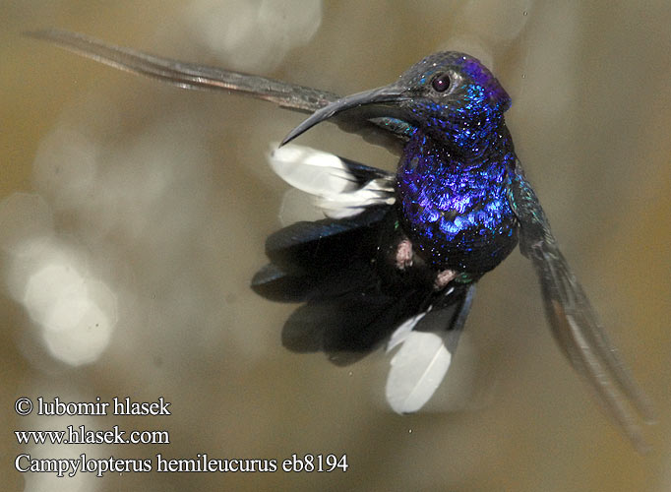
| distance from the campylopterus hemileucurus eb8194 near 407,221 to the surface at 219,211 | 7.8 cm |
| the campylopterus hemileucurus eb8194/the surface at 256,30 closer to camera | the campylopterus hemileucurus eb8194 |
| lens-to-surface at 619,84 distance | 27.6 cm |
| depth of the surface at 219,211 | 27.2 cm |
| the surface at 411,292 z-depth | 22.8 cm |
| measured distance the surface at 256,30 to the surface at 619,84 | 9.4 cm |
